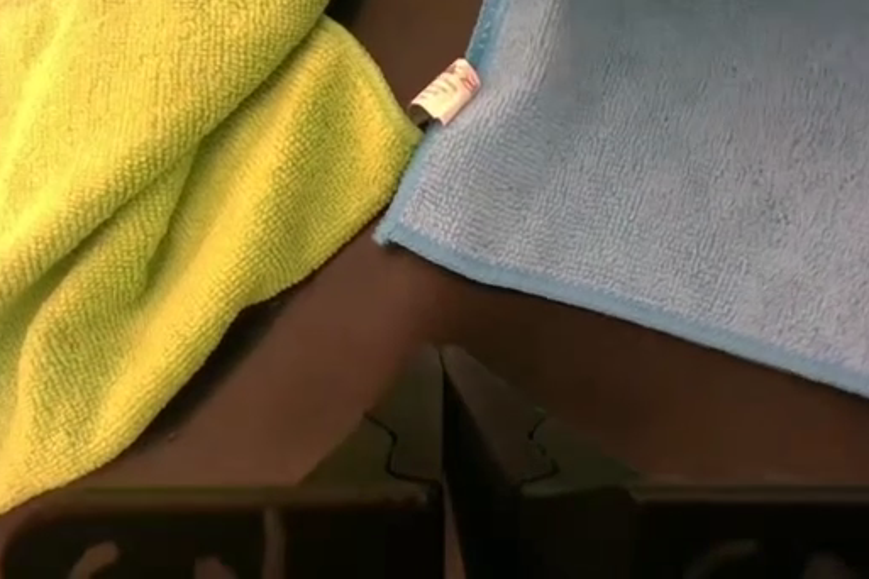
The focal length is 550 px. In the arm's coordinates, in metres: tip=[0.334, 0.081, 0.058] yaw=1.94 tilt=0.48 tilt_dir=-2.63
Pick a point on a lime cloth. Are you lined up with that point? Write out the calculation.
Lime cloth: pixel (65, 224)
Where the gripper would land: (437, 365)
Error right in the image ≈ -0.104 m
Error up in the image ≈ 0.040 m
Image right, in the arm's axes = (cos(yaw), sin(yaw)) = (cos(1.94), sin(1.94)) = (-0.361, 0.933)
Image up, in the arm's axes = (-sin(yaw), cos(yaw)) = (-0.933, -0.361)
Move = error right · image right + error up · image up = -0.104 · (-0.361, 0.933) + 0.040 · (-0.933, -0.361) = (0.000, -0.111) m
Target = tip + move = (0.334, 0.081) + (0.000, -0.111) = (0.334, -0.030) m
Distance to move = √(0.000² + (-0.111)²) = 0.111 m
Lined up (within 0.02 m)? 0.111 ≥ 0.02, so no
